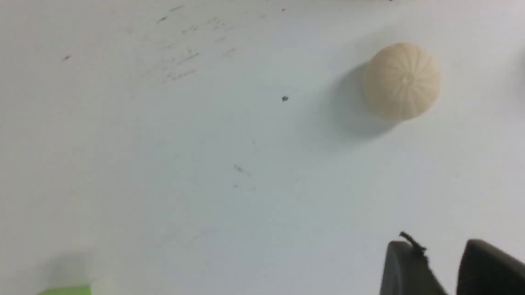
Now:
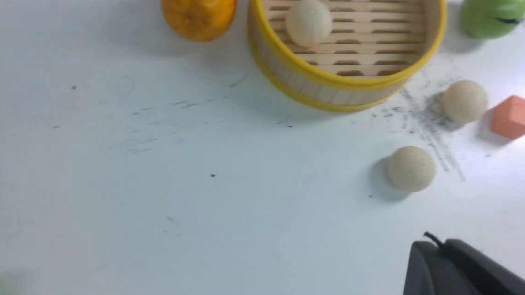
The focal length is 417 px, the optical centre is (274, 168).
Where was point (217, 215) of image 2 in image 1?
[300, 151]
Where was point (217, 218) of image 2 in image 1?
[301, 156]
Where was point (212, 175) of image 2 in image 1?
[284, 96]
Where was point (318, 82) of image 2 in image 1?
out of view
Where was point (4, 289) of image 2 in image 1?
[67, 274]
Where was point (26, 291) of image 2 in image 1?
[91, 273]
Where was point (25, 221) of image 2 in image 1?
[66, 191]
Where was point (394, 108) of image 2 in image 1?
out of view
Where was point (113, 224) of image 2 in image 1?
[169, 181]
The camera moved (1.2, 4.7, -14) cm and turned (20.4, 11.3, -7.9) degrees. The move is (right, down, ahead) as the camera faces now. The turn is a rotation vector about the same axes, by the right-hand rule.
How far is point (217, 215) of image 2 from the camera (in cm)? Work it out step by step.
Match in image 1: (300, 151)
Lens distortion: small
Corrected for the turn = (300, 151) rotated by (-20.4, -11.3, 7.9) degrees = (207, 303)
Parallax in y = 303 - 215 = 88 px
Pixels from centre = 303 - 168 = 135 px
Depth = (focal length * move down - pixels from centre * move ahead) / parallax = (417 * 4.7 - 135 * (-14)) / 88 = (1959.9 - (-1890)) / 88 = 3849.9 / 88 = 43.7 cm
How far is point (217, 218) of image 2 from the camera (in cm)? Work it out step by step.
Match in image 1: (301, 156)
Lens distortion: small
Corrected for the turn = (301, 156) rotated by (-20.4, -11.3, 7.9) degrees = (208, 308)
Parallax in y = 308 - 218 = 90 px
Pixels from centre = 308 - 168 = 140 px
Depth = (focal length * move down - pixels from centre * move ahead) / parallax = (417 * 4.7 - 140 * (-14)) / 90 = (1959.9 - (-1960)) / 90 = 3919.9 / 90 = 43.6 cm
